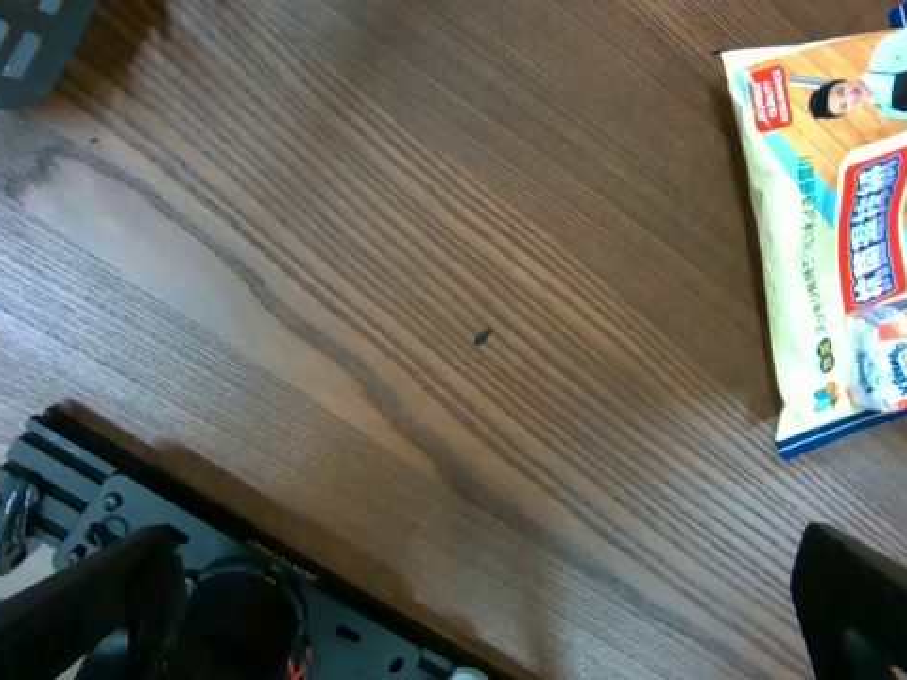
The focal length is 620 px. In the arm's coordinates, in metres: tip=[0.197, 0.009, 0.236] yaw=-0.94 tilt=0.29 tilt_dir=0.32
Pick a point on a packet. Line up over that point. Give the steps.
Packet: at (841, 101)
Spot straight below the gripper: (446, 319)
Offset right in the image ≈ 0.185 m
Offset up in the image ≈ 0.111 m
Image right, in the arm's axes = (cos(yaw), sin(yaw)) = (cos(-0.94), sin(-0.94)) = (0.590, -0.808)
Image up, in the arm's axes = (-sin(yaw), cos(yaw)) = (0.808, 0.590)
Move = offset right * image right + offset up * image up = 0.185 * (0.590, -0.808) + 0.111 * (0.808, 0.590) = (0.199, -0.084) m
Goal = tip + move = (0.197, 0.009) + (0.199, -0.084) = (0.396, -0.075) m
Length of the move = sqrt(0.199^2 + (-0.084)^2) = 0.216 m
Already lined up (within 0.02 m)? 0.216 >= 0.02, so no
